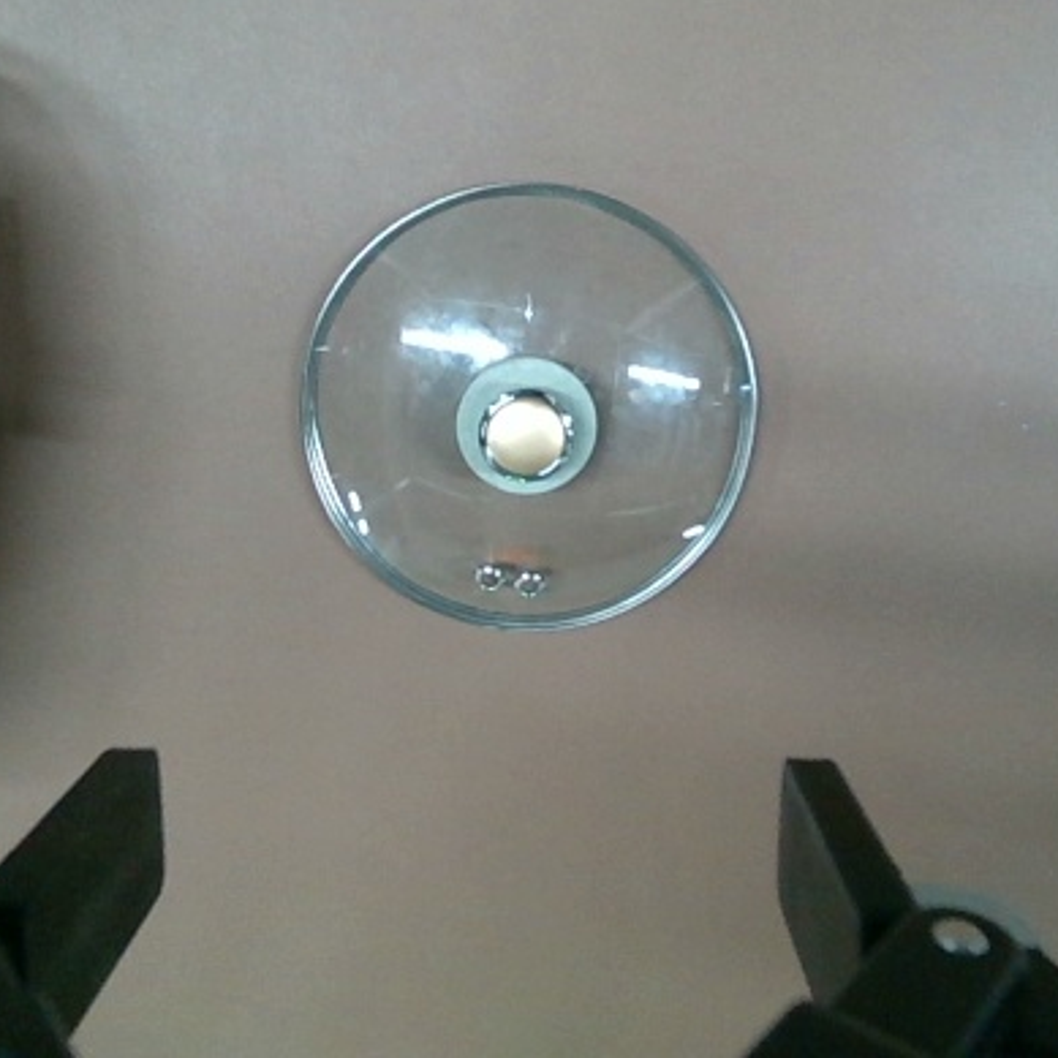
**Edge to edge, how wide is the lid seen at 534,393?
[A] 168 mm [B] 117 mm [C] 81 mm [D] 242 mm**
[D] 242 mm

